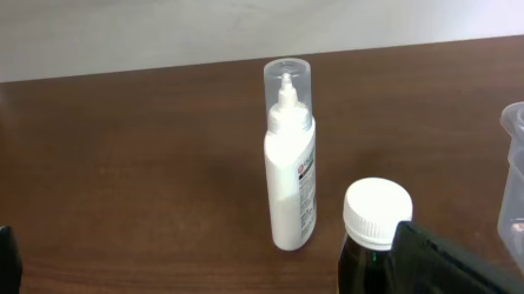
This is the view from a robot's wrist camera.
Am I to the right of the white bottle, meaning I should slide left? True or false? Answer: False
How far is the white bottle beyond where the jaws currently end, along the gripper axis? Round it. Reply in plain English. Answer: Approx. 14 centimeters.
